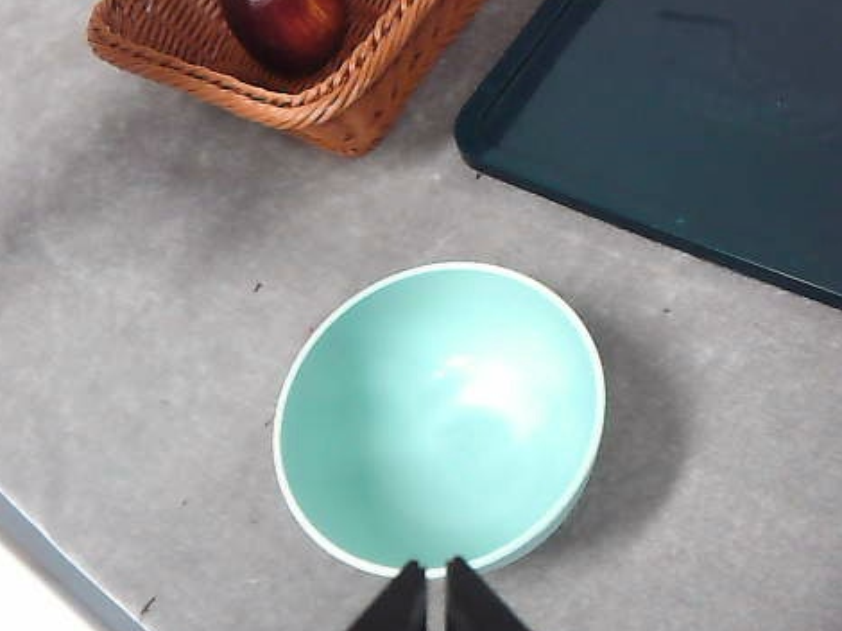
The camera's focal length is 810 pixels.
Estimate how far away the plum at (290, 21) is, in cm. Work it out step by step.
Actual size ≈ 6.0 cm
Endpoints: (228, 21), (344, 21)
Size in the image = 344 - 228 = 116 px
Depth = focal length * actual size / size in the image = 810 * 6.0 / 116 = 41.9 cm
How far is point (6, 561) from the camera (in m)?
0.383
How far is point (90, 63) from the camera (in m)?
0.534
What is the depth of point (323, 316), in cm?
38.5
